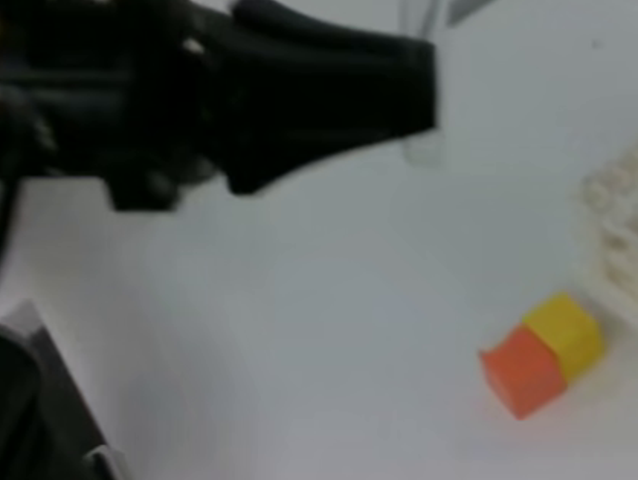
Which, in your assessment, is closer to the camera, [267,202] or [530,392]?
[530,392]

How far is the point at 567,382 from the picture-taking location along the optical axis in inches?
21.77

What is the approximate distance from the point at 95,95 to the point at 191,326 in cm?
37.7

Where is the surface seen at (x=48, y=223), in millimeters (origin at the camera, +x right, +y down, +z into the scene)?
(-248, -15, 864)

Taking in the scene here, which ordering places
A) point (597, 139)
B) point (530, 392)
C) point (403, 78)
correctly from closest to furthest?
point (403, 78), point (530, 392), point (597, 139)

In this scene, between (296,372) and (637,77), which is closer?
(296,372)

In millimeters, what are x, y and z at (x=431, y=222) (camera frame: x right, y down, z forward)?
(84, -13, 690)

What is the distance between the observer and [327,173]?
77.8 cm

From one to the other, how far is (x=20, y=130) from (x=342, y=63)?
0.12m

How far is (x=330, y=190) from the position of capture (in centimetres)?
76.2

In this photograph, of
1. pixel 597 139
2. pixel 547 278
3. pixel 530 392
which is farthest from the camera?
pixel 597 139

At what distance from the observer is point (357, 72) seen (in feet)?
1.07

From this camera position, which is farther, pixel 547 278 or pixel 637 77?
pixel 637 77

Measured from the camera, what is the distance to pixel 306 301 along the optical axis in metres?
0.67

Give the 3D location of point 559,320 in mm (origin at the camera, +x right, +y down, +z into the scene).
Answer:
(144, 48, 552)

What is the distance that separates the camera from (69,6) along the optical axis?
0.34 m

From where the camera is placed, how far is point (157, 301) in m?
0.72

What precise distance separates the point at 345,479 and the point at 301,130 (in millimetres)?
290

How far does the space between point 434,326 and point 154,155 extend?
323mm

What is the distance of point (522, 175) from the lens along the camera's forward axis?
0.72 metres

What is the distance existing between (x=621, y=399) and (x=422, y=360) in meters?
0.13

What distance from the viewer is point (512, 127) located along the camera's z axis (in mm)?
780

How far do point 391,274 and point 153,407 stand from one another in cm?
18.9
